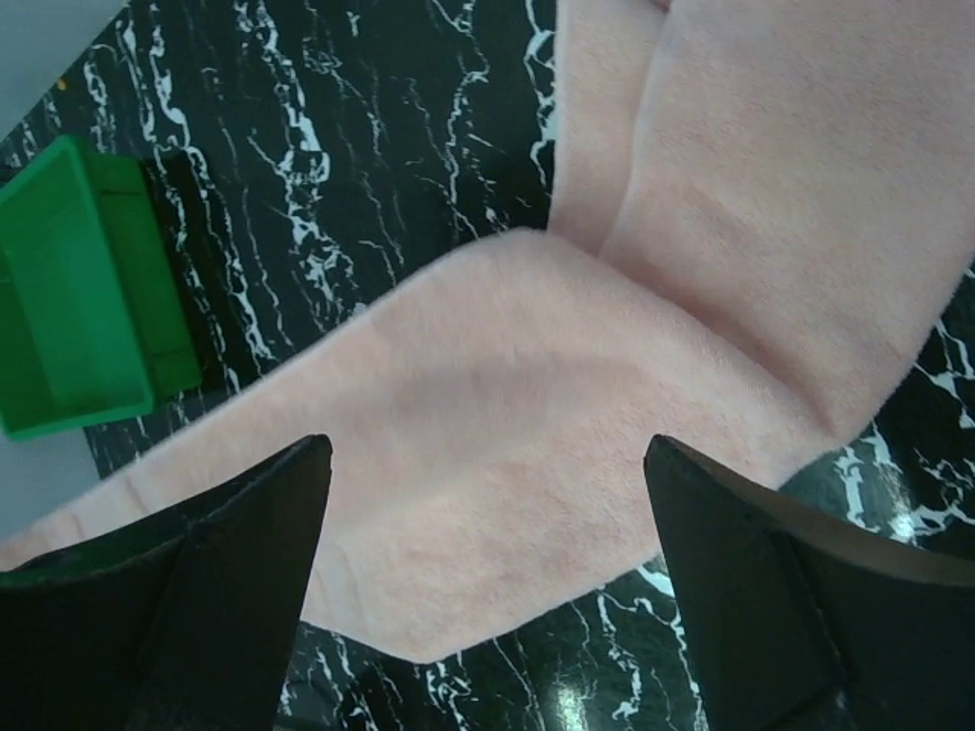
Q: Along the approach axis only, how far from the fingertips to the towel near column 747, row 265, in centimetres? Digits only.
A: 14.2
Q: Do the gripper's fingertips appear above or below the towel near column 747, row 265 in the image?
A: below
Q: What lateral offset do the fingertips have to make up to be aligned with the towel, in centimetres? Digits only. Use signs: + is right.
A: 12.5
